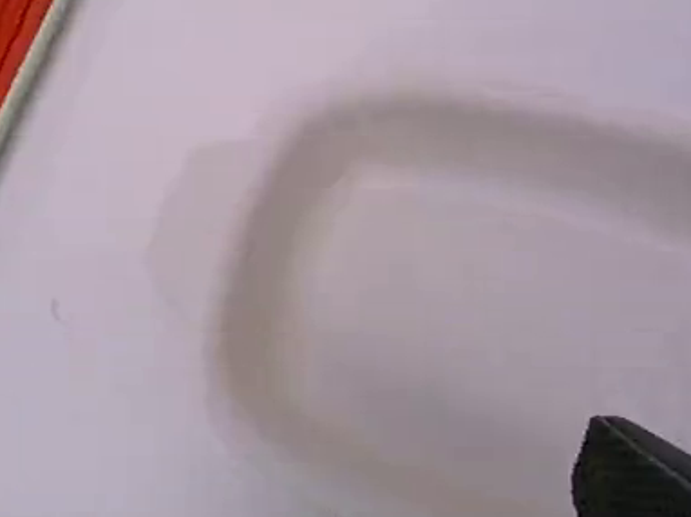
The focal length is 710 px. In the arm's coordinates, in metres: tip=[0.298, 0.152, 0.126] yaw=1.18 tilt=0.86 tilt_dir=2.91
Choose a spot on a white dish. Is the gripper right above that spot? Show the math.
White dish: at (465, 275)
Spot straight below the gripper: (329, 477)
Offset right in the image ≈ 0.049 m
Offset up in the image ≈ 0.069 m
Image right, in the arm's axes = (cos(yaw), sin(yaw)) = (cos(1.18), sin(1.18)) = (0.381, 0.925)
Image up, in the arm's axes = (-sin(yaw), cos(yaw)) = (-0.925, 0.381)
Move = offset right × image right + offset up × image up = 0.049 × (0.381, 0.925) + 0.069 × (-0.925, 0.381) = (-0.045, 0.072) m
Goal = tip + move = (0.298, 0.152) + (-0.045, 0.072) = (0.253, 0.224) m
Distance to move = √((-0.045)² + 0.072²) = 0.085 m
Lined up (within 0.02 m)? 0.085 ≥ 0.02, so no
